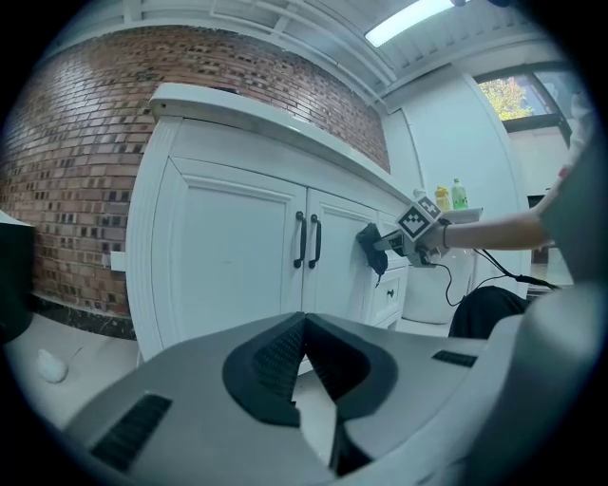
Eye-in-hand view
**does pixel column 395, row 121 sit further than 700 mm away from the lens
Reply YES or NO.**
YES

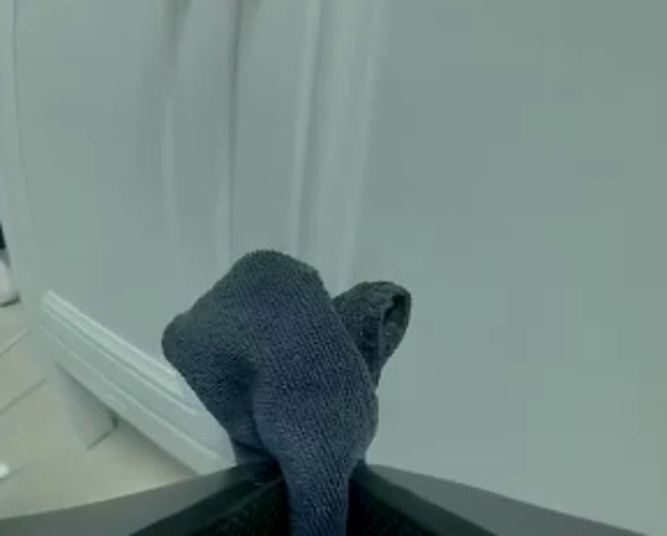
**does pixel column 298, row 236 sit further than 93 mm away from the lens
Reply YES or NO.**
YES

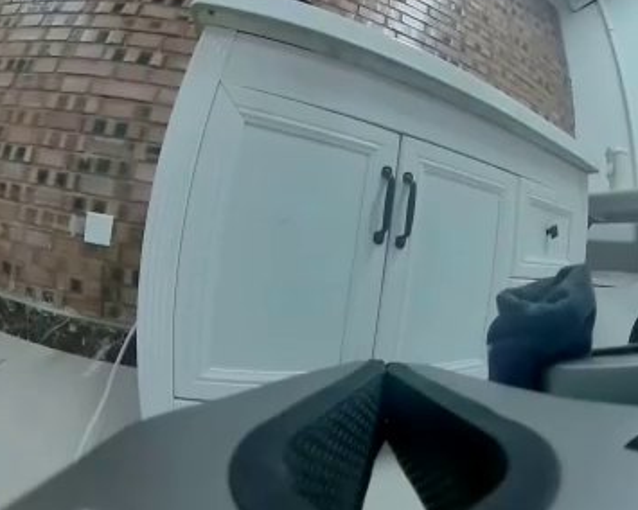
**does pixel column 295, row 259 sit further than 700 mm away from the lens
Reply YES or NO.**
NO

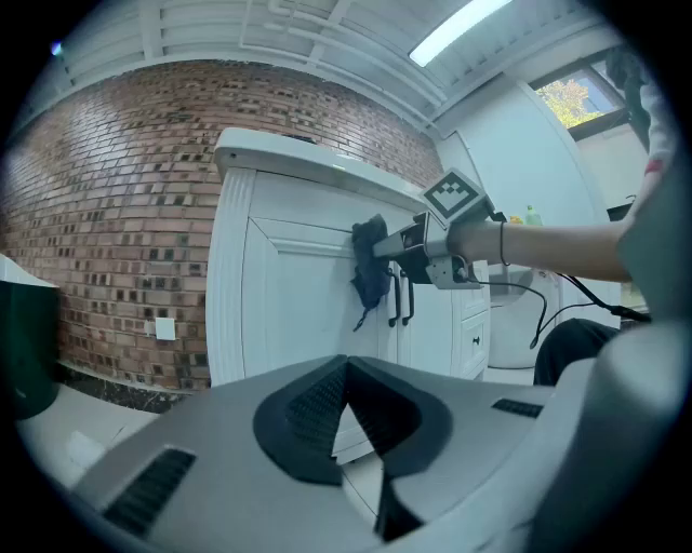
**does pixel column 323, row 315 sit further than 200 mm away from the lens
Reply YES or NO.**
YES

